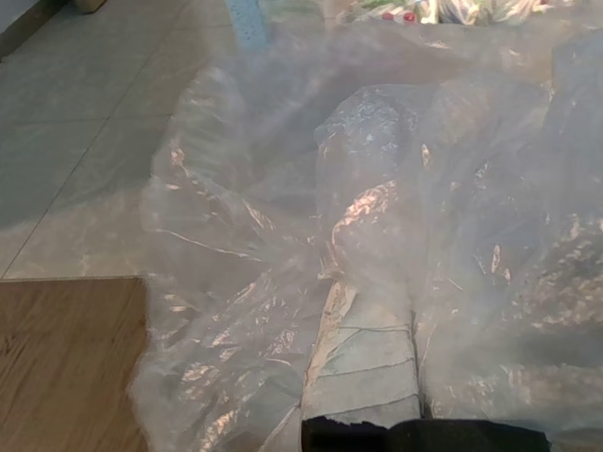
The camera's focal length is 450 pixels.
Input: Taking depth into account, what's the distance between pixel (160,103) and pixel (195,16) in centimetres? Tell me briefly.
Output: approx 66cm
Input: If I drew a straight line from pixel (52,188) to pixel (89,230), how long would it be in centimetres? Tell me briefly.
Output: ~23cm
Input: From where this photo was taken, how far away is pixel (89,230) in centimetres? Answer in a sentence.
Output: It's about 114cm away.
Input: Verify: pixel (19,231) has smaller depth from the camera than pixel (195,16).
Output: yep
Input: Distance from pixel (66,105) to pixel (42,241) in centimetres? Answer in a sentence.
Output: It's about 64cm.
Input: how much further is pixel (66,105) than pixel (52,188) from the cam
Measure in centimetres. Answer in a sentence.
Output: Pixel (66,105) sits 31cm further back.
